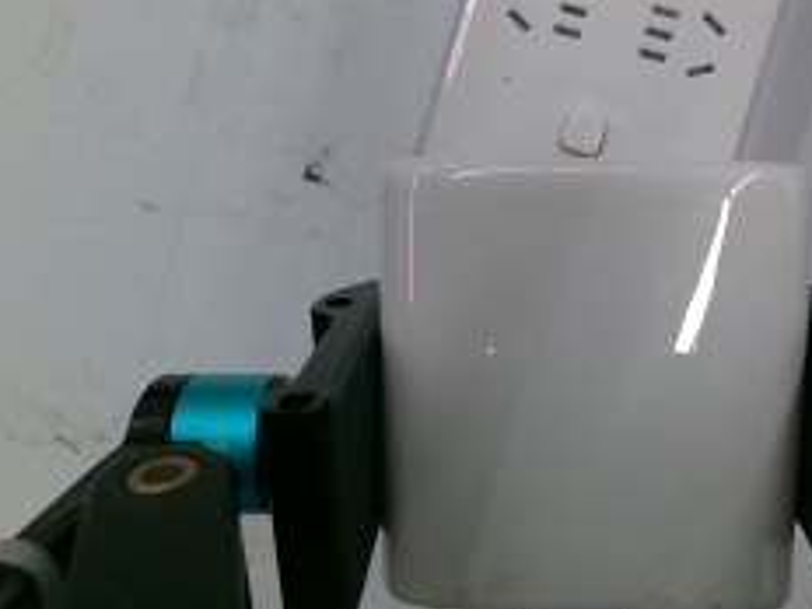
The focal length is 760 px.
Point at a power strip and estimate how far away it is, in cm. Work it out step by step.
Location: (621, 5)
Edge pixels: (456, 35), (768, 35)
Apparent span = 768 - 456 = 312 px
Real span ≈ 8.9 cm
Depth = focal length * real span / apparent span = 760 * 8.9 / 312 = 21.7 cm
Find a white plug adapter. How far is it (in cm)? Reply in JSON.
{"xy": [596, 285], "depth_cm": 7.1}
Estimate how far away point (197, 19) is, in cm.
25.3
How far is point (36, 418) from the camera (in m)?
0.26
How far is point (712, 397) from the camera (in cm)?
7.2
